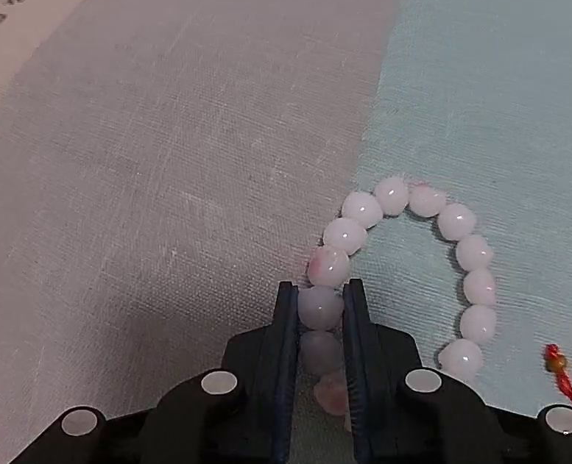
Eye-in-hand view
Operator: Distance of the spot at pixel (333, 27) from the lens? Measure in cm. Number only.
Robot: 17.6
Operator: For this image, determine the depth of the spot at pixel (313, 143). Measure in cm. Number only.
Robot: 15.4
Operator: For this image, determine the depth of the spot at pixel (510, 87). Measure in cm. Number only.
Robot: 16.4
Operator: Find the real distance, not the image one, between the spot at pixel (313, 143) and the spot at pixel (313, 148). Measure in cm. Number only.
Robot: 0.2
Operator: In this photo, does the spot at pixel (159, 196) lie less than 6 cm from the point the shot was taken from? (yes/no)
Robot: no
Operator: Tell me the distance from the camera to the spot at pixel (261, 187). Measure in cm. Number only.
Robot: 14.7
